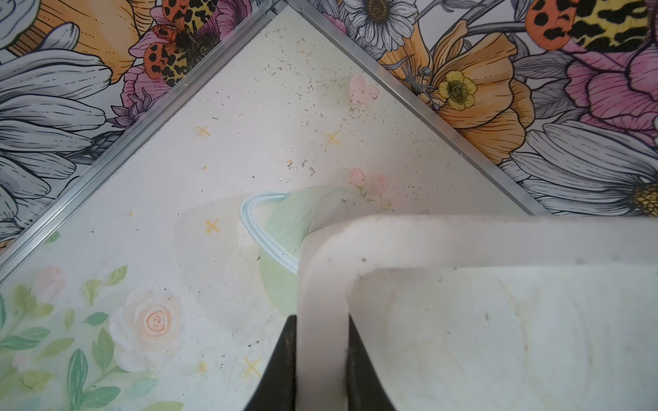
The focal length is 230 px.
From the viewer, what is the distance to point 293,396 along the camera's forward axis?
0.07 m

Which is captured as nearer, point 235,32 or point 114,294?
point 114,294

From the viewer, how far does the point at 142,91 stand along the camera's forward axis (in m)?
0.34

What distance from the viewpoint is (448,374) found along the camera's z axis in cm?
12.1

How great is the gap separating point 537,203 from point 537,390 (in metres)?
0.36

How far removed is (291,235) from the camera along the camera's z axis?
33.4 cm

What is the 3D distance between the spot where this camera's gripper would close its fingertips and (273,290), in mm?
246

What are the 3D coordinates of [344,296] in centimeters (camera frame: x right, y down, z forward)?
(0.7, 3.1, 7.9)

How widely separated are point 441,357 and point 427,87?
362 millimetres

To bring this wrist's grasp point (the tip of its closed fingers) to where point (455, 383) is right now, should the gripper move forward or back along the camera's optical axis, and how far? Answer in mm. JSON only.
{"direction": "forward", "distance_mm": 25}

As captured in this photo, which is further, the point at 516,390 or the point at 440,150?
the point at 440,150

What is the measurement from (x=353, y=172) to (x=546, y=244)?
0.923 ft

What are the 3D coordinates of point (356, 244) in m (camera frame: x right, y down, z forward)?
(0.012, 0.015, 0.081)

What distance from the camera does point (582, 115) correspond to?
0.854 feet

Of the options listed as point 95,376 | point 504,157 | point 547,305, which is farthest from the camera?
point 504,157

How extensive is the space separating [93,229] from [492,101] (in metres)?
0.57

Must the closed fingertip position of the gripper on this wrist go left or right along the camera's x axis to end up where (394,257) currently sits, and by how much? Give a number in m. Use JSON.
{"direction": "right", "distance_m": 0.025}

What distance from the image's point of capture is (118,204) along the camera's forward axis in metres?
0.33

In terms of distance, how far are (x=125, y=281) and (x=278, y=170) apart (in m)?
0.25

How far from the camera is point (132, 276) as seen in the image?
311 millimetres

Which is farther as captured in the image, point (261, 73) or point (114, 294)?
point (261, 73)

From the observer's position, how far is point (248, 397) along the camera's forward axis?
299 millimetres

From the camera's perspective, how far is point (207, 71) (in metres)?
0.37

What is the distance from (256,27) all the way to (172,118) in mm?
200

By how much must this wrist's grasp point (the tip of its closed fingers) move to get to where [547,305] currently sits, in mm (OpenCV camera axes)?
(116, 1, 24)

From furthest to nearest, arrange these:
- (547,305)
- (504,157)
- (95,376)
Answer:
1. (504,157)
2. (95,376)
3. (547,305)

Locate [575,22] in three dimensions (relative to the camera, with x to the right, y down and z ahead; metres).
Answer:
(0.235, -0.154, 0.214)
